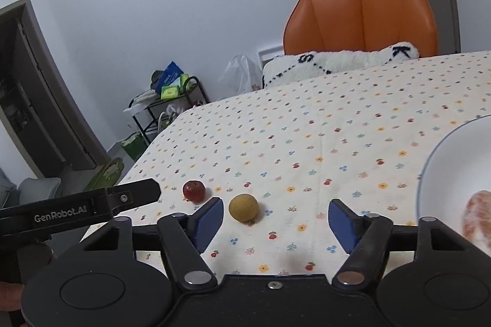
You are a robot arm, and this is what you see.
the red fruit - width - 0.027 m.
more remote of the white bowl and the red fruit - The red fruit.
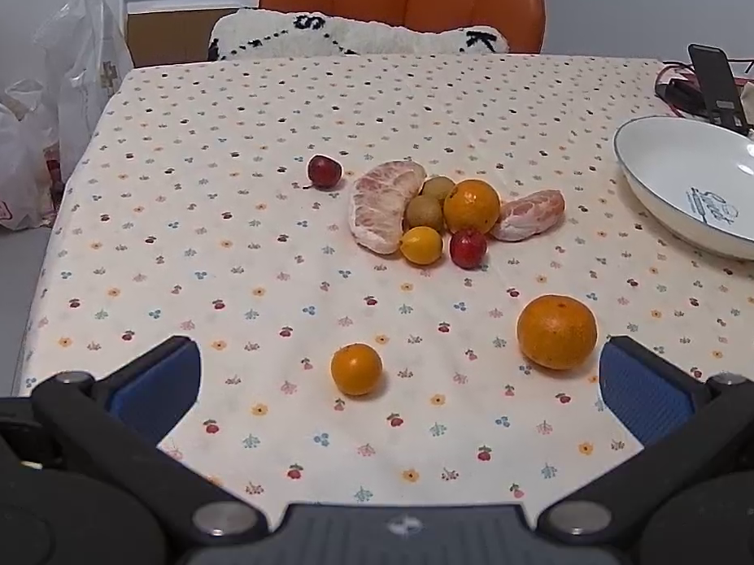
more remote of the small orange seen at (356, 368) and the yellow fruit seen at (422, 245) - The yellow fruit.
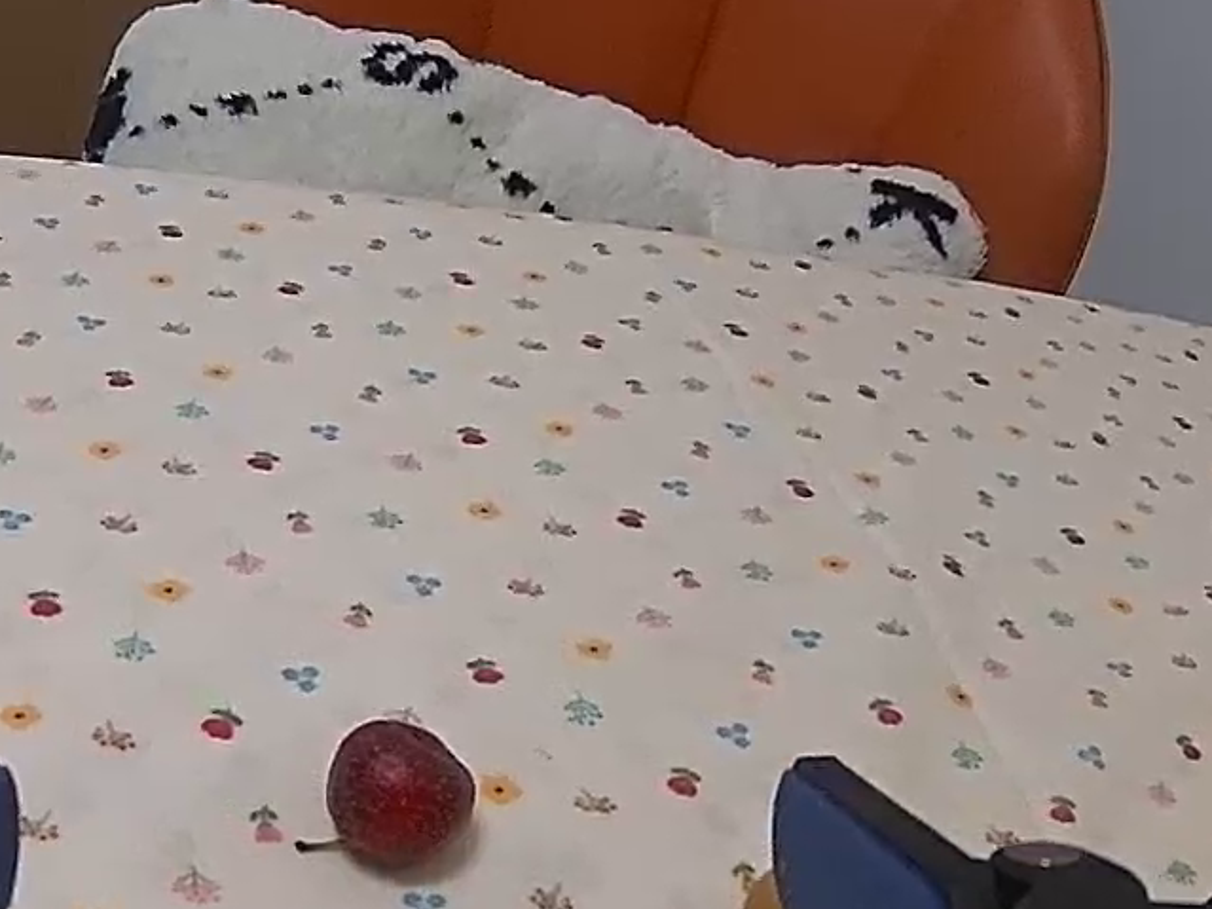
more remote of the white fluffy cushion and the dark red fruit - The white fluffy cushion.
